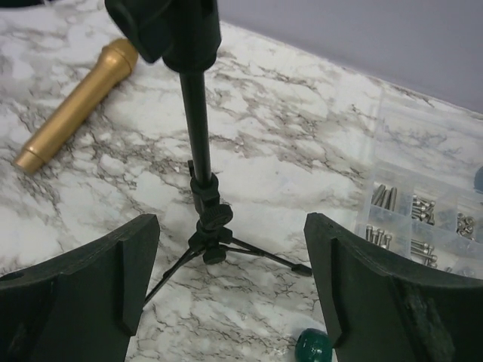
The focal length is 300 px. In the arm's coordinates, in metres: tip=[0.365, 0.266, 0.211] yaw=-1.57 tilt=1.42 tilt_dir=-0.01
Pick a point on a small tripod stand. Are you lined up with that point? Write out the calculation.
Small tripod stand: at (178, 30)
Going straight down, the gripper lands at: (225, 296)
Gap right in the image ≈ -0.020 m
Gap up in the image ≈ 0.025 m
Image right, in the arm's axes = (cos(yaw), sin(yaw)) = (cos(-1.57), sin(-1.57)) = (0.001, -1.000)
Image up, in the arm's axes = (-sin(yaw), cos(yaw)) = (1.000, 0.001)
Move = gap right × image right + gap up × image up = -0.020 × (0.001, -1.000) + 0.025 × (1.000, 0.001) = (0.025, 0.020) m
Target = tip + move = (0.365, 0.266) + (0.025, 0.020) = (0.390, 0.286) m
Length of the move = √(0.025² + 0.020²) = 0.032 m
Lined up (within 0.02 m)? 0.032 ≥ 0.02, so no
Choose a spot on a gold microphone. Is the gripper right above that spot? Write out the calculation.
Gold microphone: at (118, 58)
Going straight down, the gripper lands at: (225, 296)
Gap right in the image ≈ -0.161 m
Gap up in the image ≈ 0.311 m
Image right, in the arm's axes = (cos(yaw), sin(yaw)) = (cos(-1.57), sin(-1.57)) = (0.001, -1.000)
Image up, in the arm's axes = (-sin(yaw), cos(yaw)) = (1.000, 0.001)
Move = gap right × image right + gap up × image up = -0.161 × (0.001, -1.000) + 0.311 × (1.000, 0.001) = (0.311, 0.161) m
Target = tip + move = (0.365, 0.266) + (0.311, 0.161) = (0.676, 0.427) m
Length of the move = √(0.311² + 0.161²) = 0.350 m
Lined up (within 0.02 m)? 0.350 ≥ 0.02, so no
